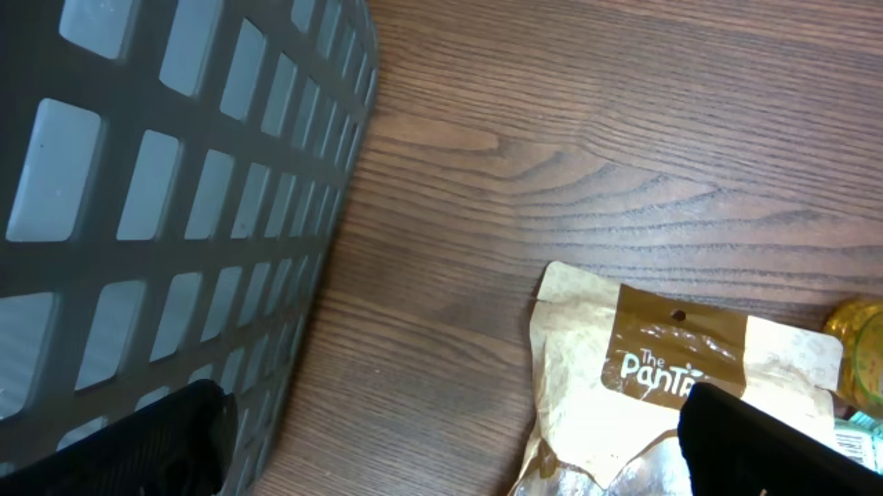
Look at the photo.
Taking the yellow liquid bottle as reference, the grey basket at [188, 104] appears on the left side in the photo.
In camera directions, the snack bag at [627, 345] must be moved to the grey basket at [188, 104] by 16cm to the left, 9cm up and 13cm back.
Along the image's vertical axis, the grey basket at [188, 104] is displaced from the yellow liquid bottle in this direction: up.
the depth move for the grey basket at [188, 104] to reach the yellow liquid bottle, relative to the camera, is farther
